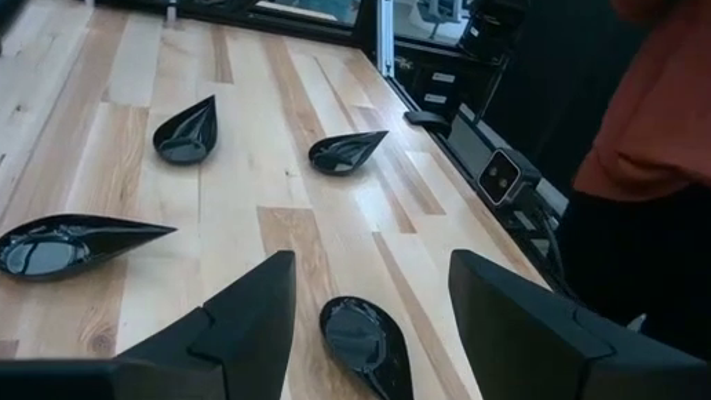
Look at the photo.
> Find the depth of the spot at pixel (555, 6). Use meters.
2.558 m
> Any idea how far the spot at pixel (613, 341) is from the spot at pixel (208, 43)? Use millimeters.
632 mm
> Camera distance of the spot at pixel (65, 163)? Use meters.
0.325 m
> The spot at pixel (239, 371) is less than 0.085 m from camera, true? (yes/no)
yes
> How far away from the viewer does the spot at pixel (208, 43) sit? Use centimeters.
60.1 cm
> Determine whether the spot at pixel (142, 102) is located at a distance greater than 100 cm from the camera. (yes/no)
no
